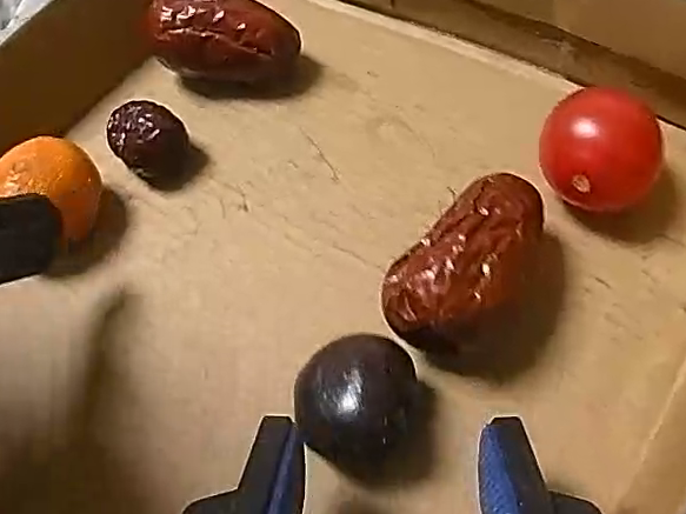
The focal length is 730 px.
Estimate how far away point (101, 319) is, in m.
0.167
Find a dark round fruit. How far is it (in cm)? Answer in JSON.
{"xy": [359, 387], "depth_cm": 13.0}
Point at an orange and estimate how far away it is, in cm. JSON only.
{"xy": [51, 169], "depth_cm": 16.5}
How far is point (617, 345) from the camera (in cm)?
14.9
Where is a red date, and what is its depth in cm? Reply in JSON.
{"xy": [470, 265], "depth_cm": 13.7}
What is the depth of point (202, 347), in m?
0.160
